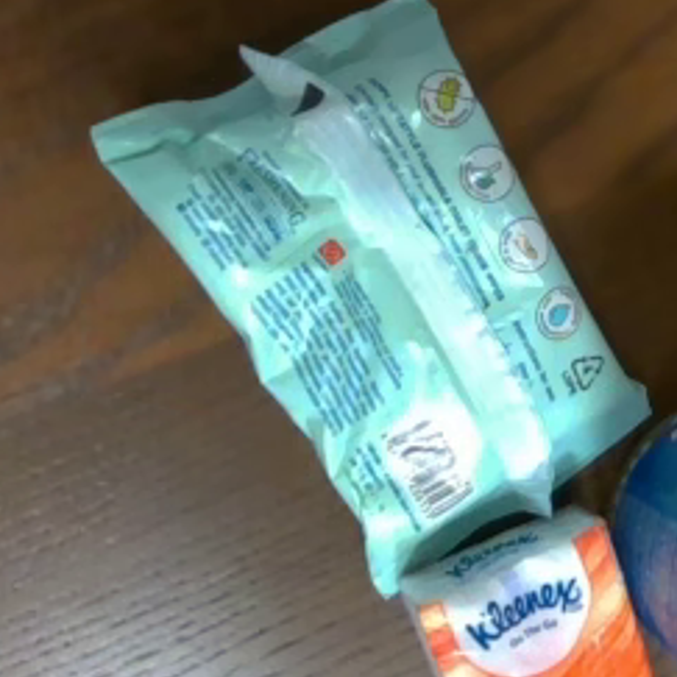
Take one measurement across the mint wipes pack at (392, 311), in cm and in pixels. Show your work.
Physical span ≈ 12.6 cm
Opposite edges: (248, 50), (504, 513)
Span in pixels = √((504 − 248)² + (513 − 50)²) = 529 px
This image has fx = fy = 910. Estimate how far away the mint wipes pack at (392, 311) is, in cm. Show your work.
Distance = focal length × physical span ÷ span in pixels = 910 × 12.6 ÷ 529 = 21.7 cm
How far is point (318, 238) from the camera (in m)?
0.204
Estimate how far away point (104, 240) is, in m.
0.218
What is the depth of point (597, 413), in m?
0.231
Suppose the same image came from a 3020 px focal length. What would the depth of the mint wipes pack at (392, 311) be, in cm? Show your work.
Distance = focal length × physical span ÷ span in pixels = 3020 × 12.6 ÷ 529 = 71.9 cm
